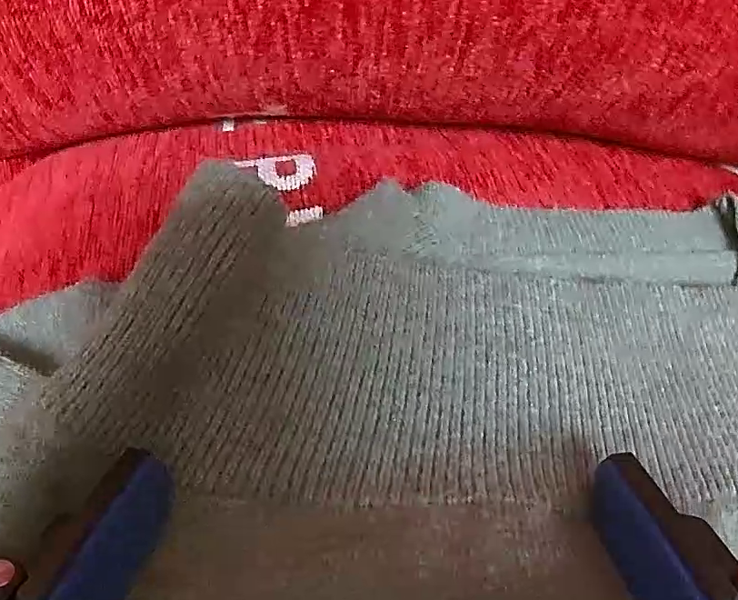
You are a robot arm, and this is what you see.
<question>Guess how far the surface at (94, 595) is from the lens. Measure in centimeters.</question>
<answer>Relative to the camera, the surface at (94, 595) sits at a depth of 7.4 cm.</answer>
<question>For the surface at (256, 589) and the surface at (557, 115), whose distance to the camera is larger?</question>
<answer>Between the surface at (256, 589) and the surface at (557, 115), the greater distance from the camera belongs to the surface at (557, 115).</answer>
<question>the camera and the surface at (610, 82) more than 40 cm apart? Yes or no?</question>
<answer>No.</answer>
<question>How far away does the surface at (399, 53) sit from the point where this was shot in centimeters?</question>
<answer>The distance from the camera to the surface at (399, 53) is 15.4 cm.</answer>
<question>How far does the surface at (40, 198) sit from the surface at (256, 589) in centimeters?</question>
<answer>The surface at (40, 198) lies at a distance from the surface at (256, 589) of about 16.5 cm.</answer>
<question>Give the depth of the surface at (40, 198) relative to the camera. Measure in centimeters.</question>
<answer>From the viewpoint of this photo, the surface at (40, 198) is 18.6 cm away.</answer>
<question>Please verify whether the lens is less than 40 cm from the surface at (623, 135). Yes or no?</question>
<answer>Yes.</answer>
